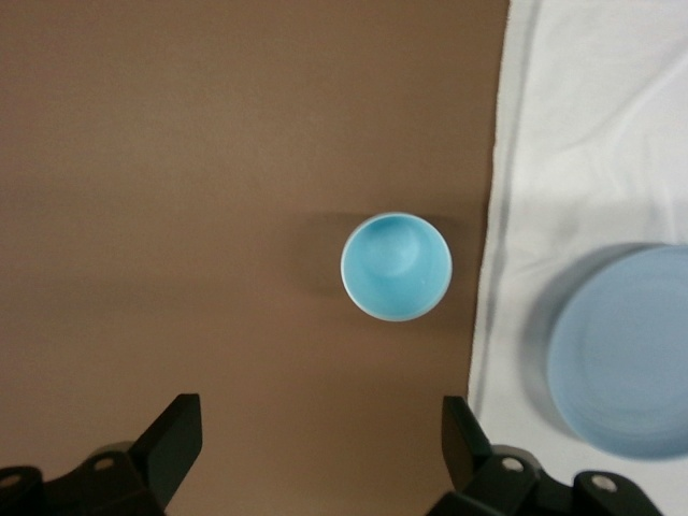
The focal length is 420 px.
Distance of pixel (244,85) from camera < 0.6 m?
yes
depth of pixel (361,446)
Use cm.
40.8 cm
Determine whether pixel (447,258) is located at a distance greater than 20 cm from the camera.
yes
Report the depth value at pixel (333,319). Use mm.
384 mm
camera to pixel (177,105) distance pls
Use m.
0.351 m
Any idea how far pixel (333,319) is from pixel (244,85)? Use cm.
21.7 cm
